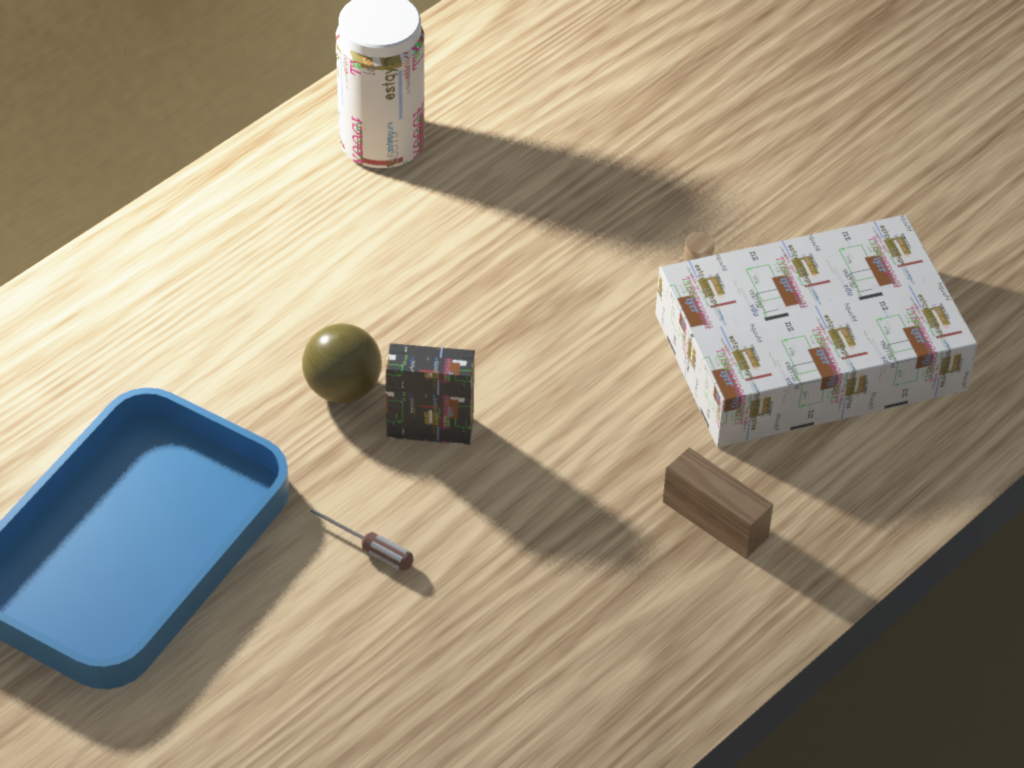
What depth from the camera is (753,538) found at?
2273 mm

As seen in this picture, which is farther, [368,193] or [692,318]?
[368,193]

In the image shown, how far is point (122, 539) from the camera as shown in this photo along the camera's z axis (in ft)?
7.484

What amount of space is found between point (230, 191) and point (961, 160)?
663 mm

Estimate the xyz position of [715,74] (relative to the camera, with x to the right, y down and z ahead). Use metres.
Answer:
(0.190, -0.289, 2.660)

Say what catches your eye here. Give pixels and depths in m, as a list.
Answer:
- tray [132, 534]: 2.285 m
- box [429, 393]: 2.312 m

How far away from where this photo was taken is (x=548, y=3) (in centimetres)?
272.1

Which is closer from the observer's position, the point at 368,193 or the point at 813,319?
the point at 813,319

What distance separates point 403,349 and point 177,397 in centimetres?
19.5

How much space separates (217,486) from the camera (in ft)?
7.608

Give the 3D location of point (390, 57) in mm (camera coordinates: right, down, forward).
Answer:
(-105, -283, 2468)

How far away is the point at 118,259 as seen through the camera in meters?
2.488

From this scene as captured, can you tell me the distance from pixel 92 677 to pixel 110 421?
0.252m

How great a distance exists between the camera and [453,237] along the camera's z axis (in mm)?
2514

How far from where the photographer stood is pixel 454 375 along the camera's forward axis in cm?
229.3

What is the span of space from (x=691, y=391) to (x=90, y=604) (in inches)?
21.08

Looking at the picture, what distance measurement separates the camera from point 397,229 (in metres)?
2.519
